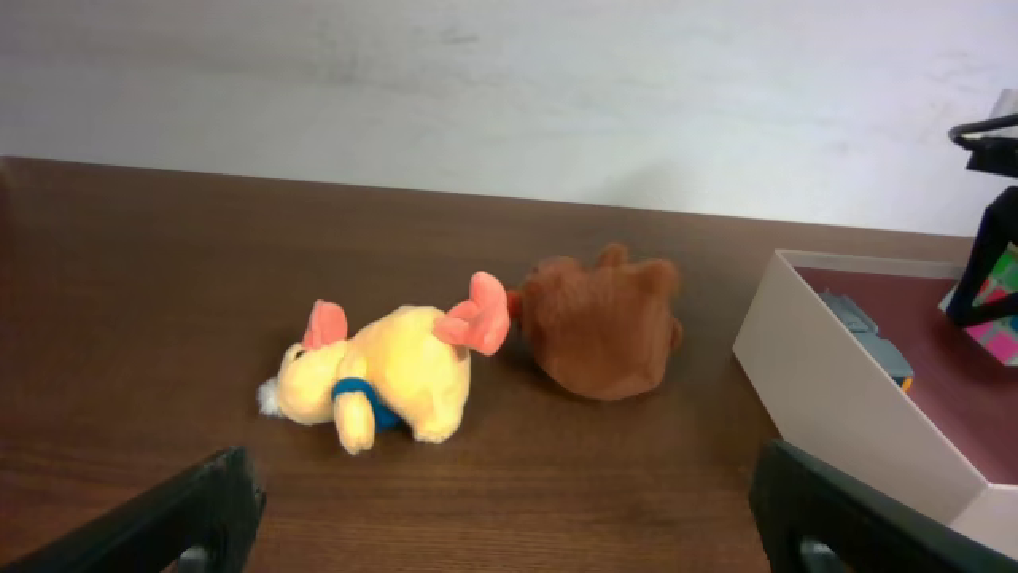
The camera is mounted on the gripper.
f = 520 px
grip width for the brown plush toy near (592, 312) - 4 inches
